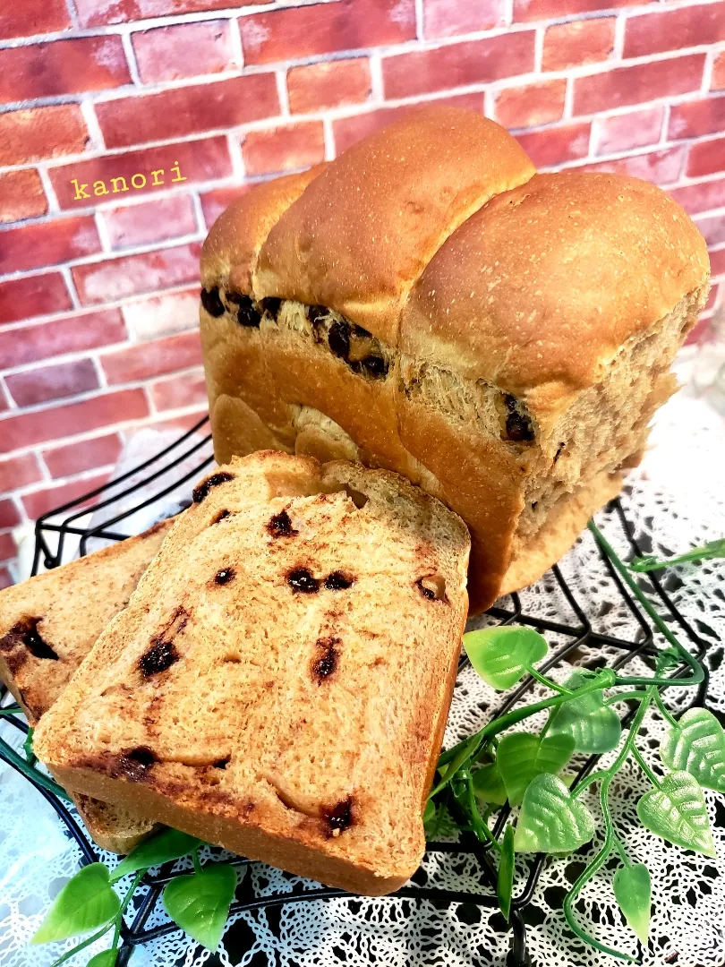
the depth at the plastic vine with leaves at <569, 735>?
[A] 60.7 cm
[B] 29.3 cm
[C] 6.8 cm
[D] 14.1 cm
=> [B] 29.3 cm
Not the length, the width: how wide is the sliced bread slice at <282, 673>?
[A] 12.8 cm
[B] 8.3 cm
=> [A] 12.8 cm
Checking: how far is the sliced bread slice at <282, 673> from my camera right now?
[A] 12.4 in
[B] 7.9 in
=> [A] 12.4 in
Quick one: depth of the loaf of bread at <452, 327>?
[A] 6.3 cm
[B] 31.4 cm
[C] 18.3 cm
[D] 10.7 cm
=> [B] 31.4 cm
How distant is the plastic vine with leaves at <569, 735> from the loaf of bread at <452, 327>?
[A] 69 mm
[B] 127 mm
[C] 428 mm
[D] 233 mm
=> [B] 127 mm
